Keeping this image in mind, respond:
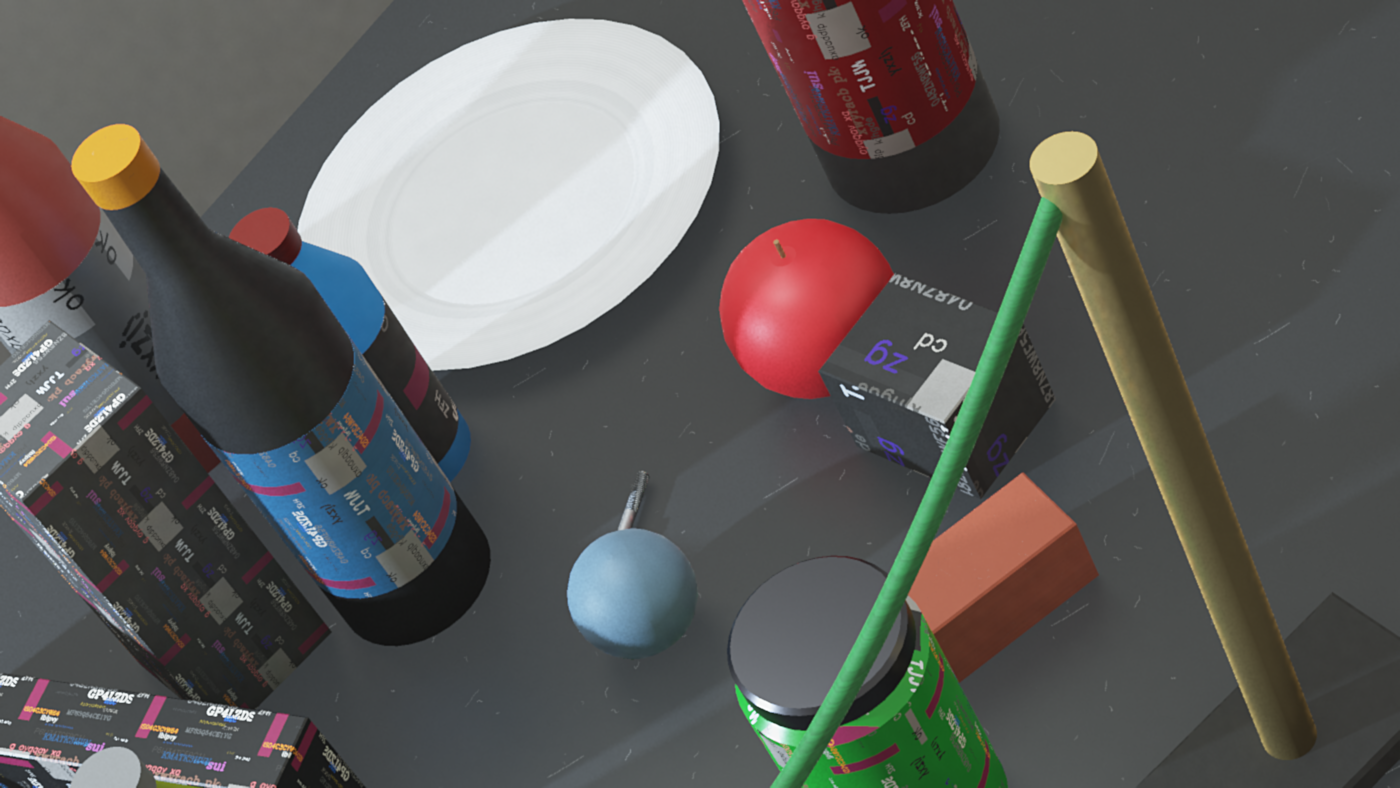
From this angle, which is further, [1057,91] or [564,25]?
[564,25]

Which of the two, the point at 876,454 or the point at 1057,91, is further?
the point at 1057,91

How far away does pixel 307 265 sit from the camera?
1387mm

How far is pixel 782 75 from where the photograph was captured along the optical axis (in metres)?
1.442

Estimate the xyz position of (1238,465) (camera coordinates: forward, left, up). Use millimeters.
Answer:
(1327, -229, -30)

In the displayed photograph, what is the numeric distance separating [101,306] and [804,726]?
0.461 metres

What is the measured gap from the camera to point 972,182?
4.862ft

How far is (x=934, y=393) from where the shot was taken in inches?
52.50

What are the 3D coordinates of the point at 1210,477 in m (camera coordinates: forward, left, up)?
(1.083, -0.177, -0.029)

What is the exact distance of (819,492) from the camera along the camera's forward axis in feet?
4.587

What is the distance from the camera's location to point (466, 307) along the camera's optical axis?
5.059 feet

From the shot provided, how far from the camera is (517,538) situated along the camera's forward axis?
1.444 m

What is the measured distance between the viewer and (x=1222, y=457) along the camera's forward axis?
1.333 meters

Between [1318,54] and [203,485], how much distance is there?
55.0 cm

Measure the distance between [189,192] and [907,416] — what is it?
826 mm

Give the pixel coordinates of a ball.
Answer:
(632,593)

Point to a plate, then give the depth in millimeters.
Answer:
(520,184), 1585 millimeters

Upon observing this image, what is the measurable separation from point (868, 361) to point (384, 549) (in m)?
0.229

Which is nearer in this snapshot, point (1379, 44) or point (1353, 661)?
point (1353, 661)
